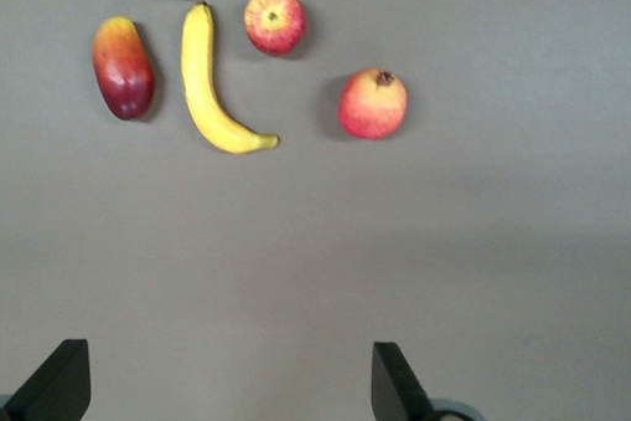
Query: Which horizontal direction does the apple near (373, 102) take toward the banana in this image, right or left?
Result: left
Query: Is the apple less broad than 4.1 centimeters? Write 1 for yes and 0 for no.
Result: 0
